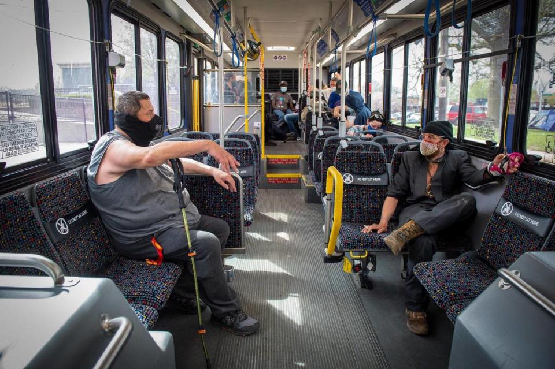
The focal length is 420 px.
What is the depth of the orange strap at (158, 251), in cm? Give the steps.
Endpoints: (155, 237), (148, 264)
Real size ≈ 17.5 cm
Size in pixels = √((155 − 148)² + (264 − 237)²) = 28 px
Depth = focal length × real size / size in pixels = 420 × 17.5 / 28 = 262.5 cm
